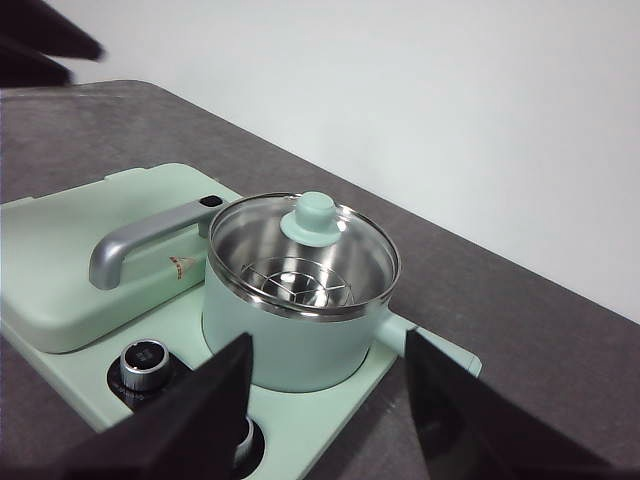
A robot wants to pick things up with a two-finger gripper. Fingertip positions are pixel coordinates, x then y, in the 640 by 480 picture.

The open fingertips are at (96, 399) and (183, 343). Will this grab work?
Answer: No

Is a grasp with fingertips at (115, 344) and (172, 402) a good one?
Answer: Yes

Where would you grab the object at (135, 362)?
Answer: [[142, 418], [145, 330]]

